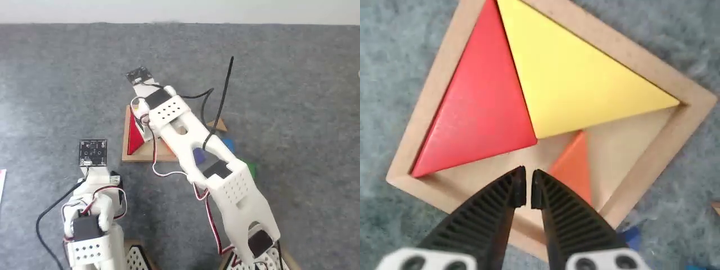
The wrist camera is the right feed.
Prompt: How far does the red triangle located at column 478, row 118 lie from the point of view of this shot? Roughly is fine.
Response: about 0.12 meters

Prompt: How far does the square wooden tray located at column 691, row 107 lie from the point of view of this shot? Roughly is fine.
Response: about 0.12 meters

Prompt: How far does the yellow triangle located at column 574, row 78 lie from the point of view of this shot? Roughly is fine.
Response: about 0.12 meters

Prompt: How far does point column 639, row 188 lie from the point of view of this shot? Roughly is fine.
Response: about 0.13 meters

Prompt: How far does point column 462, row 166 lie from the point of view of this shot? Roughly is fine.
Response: about 0.14 meters

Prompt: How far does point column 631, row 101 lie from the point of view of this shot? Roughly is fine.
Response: about 0.12 meters

